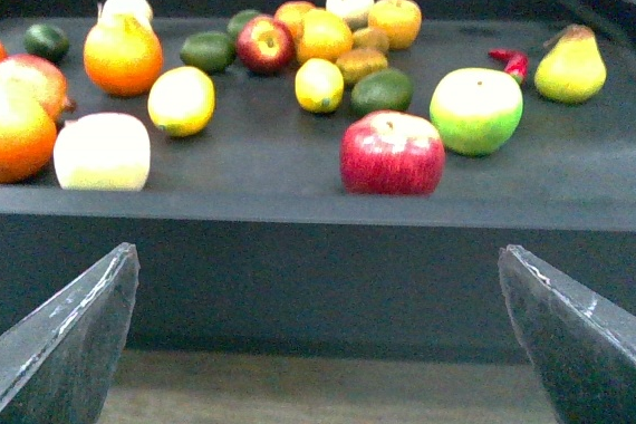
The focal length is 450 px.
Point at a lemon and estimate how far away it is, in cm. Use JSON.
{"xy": [320, 86], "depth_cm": 51.2}
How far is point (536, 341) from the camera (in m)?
0.087
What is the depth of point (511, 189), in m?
0.390
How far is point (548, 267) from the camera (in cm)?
8.7
